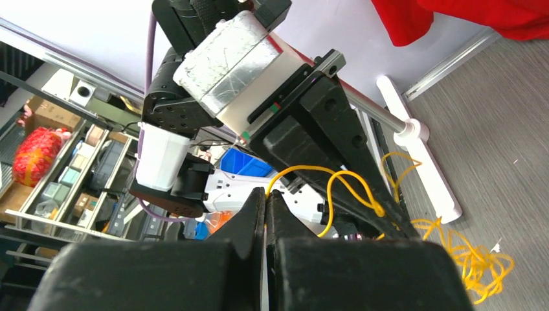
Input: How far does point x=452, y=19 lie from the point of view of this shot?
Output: around 0.529 m
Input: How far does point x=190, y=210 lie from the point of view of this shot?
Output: around 0.464 m
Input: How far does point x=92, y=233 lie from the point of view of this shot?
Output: around 3.097 m
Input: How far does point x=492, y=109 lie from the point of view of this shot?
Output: around 0.432 m
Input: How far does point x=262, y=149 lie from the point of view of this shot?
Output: around 0.166 m
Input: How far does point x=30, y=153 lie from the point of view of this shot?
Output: around 2.981 m
